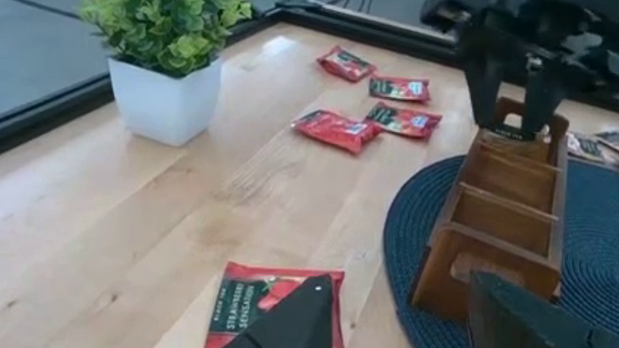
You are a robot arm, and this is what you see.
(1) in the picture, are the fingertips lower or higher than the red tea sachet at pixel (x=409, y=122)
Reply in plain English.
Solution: The fingertips are lower in the picture.
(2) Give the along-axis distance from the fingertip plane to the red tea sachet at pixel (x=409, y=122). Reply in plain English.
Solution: Along where the gripper points, the separation between its tips and the red tea sachet at pixel (x=409, y=122) is 42.2cm.
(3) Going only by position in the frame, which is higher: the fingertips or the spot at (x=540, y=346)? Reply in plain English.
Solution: In the frame, the fingertips appear higher than the spot at (x=540, y=346).
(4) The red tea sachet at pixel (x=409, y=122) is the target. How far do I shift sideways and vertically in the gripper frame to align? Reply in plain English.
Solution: Aligning the claw with the red tea sachet at pixel (x=409, y=122) in the gripper's frame takes 5.0cm right and 4.1cm down.
